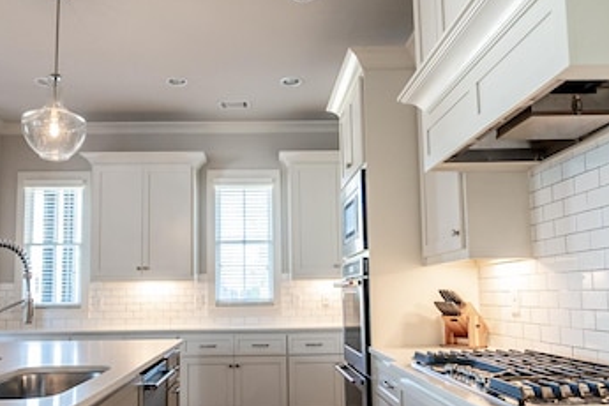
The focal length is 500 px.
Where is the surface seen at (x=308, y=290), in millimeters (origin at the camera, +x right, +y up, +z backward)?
(22, -898, -4989)

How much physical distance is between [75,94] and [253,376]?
2.94 m

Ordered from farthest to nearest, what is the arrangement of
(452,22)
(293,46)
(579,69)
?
(293,46)
(452,22)
(579,69)

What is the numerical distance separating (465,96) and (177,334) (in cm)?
334

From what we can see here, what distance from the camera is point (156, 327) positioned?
467 centimetres

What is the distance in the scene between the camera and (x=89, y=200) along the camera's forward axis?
4977mm

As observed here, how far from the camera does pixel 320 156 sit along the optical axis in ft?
16.0

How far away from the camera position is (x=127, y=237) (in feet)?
15.2

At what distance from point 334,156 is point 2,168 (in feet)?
11.1

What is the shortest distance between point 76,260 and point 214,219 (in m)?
1.44

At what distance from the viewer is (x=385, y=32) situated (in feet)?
11.8

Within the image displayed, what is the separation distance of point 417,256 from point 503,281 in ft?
1.61

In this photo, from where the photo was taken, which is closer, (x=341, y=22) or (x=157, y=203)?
(x=341, y=22)

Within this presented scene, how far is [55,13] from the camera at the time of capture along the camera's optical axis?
316 centimetres

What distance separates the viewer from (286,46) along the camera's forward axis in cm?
372

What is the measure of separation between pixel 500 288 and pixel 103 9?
9.27ft

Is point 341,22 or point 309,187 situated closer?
point 341,22

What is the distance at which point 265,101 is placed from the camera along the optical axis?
4720 mm

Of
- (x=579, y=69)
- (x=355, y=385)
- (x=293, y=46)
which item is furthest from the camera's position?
(x=293, y=46)

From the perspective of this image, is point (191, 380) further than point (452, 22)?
Yes

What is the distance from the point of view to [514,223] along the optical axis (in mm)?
2364

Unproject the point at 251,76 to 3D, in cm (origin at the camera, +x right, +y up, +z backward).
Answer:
(-45, 101, -417)

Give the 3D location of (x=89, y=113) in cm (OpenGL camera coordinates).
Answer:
(-210, 85, -483)
